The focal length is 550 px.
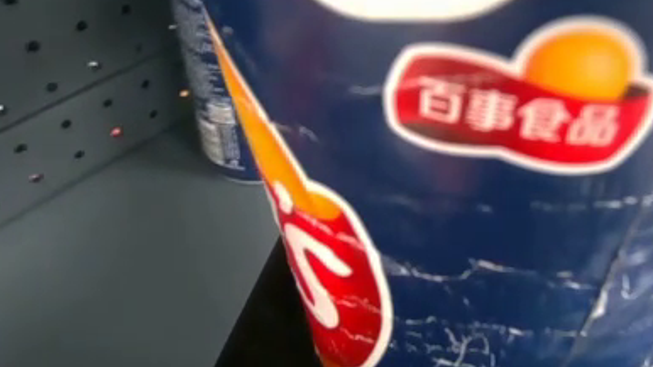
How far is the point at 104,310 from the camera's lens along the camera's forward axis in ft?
0.849

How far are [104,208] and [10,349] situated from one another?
79mm

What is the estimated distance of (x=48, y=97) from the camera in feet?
0.892

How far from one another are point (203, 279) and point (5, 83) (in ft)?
0.398

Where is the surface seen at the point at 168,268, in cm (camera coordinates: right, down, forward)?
(-7.5, 4.1, 27.6)

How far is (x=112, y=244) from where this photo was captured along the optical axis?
28.3cm

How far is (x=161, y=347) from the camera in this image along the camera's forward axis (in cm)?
24.9

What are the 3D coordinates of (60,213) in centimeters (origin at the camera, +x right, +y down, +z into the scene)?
(-13.2, 1.5, 29.3)

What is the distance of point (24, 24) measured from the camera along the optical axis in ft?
0.810

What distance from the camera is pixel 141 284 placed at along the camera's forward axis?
26.9cm

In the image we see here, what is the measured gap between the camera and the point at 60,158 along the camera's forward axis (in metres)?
0.292

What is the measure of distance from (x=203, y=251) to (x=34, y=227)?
8.1 cm

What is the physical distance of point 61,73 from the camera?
0.886 ft

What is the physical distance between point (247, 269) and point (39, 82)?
128 millimetres

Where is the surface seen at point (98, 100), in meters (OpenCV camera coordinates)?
(-0.113, -0.042, 0.293)

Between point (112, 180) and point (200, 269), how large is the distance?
2.98 inches

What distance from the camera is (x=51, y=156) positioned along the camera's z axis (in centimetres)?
28.8

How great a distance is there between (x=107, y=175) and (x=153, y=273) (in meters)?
0.070
